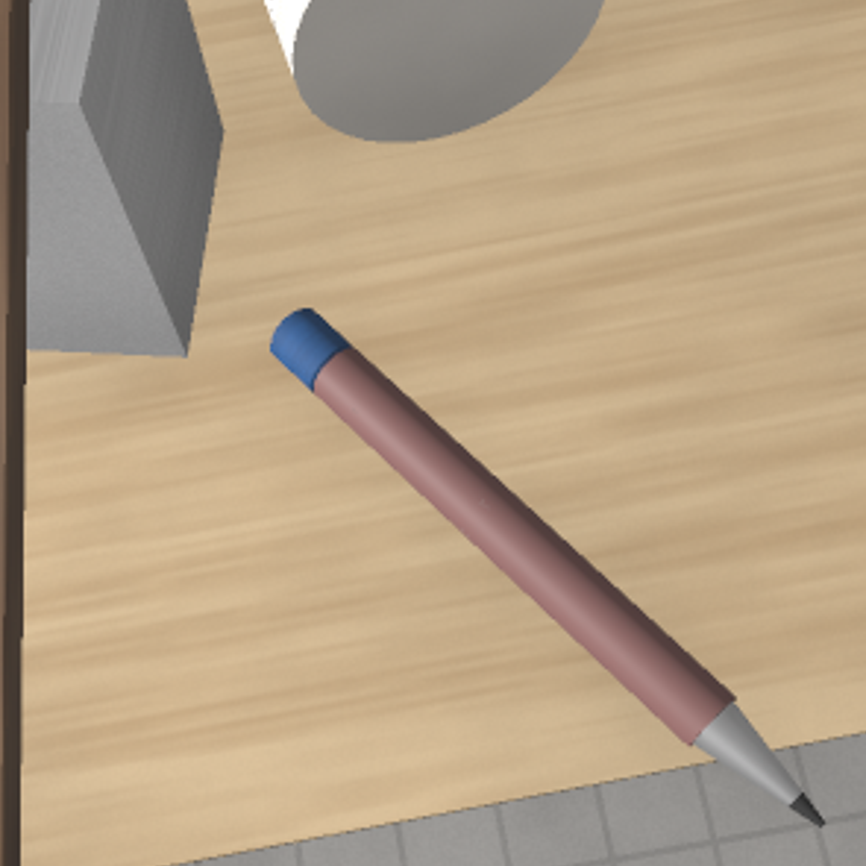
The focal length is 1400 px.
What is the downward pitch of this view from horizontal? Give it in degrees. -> 64
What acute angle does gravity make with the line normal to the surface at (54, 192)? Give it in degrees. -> 90
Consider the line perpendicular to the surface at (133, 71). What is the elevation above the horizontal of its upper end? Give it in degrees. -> 0
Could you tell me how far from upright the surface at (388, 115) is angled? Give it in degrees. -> 0
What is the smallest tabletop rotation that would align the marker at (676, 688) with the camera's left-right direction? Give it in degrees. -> 46
